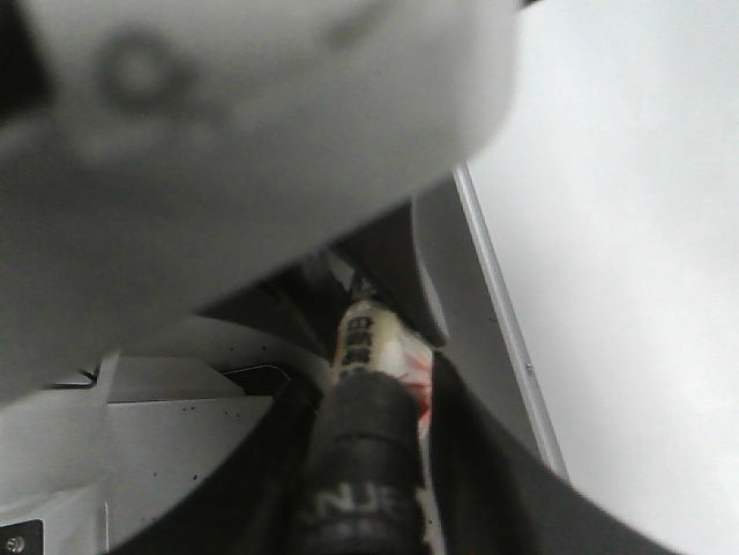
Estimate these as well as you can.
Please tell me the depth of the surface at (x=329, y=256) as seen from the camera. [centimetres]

15.7 centimetres

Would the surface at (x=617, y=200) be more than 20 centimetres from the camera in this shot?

Yep

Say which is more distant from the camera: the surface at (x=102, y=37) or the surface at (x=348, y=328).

The surface at (x=348, y=328)

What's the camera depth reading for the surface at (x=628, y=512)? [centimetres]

33.1 centimetres

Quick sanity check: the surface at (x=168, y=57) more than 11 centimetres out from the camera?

Nope

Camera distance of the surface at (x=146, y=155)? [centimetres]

6.3 centimetres

